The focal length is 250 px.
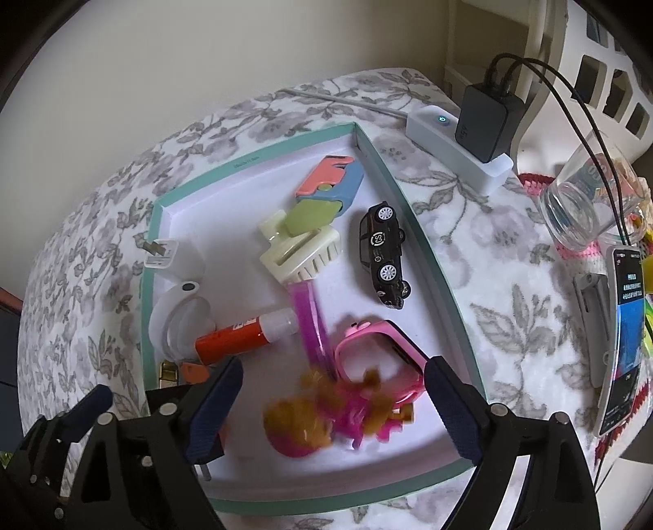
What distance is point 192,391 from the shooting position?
0.253ft

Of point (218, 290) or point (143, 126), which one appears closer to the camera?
point (218, 290)

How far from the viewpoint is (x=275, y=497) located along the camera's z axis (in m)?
0.13

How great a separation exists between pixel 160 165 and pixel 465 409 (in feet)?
1.52

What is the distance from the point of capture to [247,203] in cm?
22.6

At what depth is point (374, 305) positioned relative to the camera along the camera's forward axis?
17.4 cm

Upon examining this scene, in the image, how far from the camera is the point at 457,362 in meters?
0.15

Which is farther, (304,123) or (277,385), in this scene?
(304,123)

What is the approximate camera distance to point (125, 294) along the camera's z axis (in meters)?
0.22

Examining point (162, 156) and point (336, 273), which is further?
point (162, 156)

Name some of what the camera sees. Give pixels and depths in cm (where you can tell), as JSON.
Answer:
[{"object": "black toy car", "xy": [383, 256], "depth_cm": 15.2}, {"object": "pink watch", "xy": [388, 350], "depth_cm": 16.1}, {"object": "glass jar", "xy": [588, 200]}, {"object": "cream hair clip", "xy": [300, 253], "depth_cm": 16.1}, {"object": "teal-rimmed white tray", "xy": [253, 158], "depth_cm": 22.1}, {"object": "black adapter", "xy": [487, 122], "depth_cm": 13.7}]

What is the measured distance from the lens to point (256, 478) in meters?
0.14

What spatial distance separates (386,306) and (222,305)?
0.424ft

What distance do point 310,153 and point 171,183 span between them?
20.1cm

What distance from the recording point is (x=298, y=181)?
22.6 centimetres

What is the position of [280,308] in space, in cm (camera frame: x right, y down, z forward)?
(-3.7, 1.6, 18.4)

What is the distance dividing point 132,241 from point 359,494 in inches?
14.36

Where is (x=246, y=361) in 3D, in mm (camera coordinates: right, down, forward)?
(-63, 55, 173)
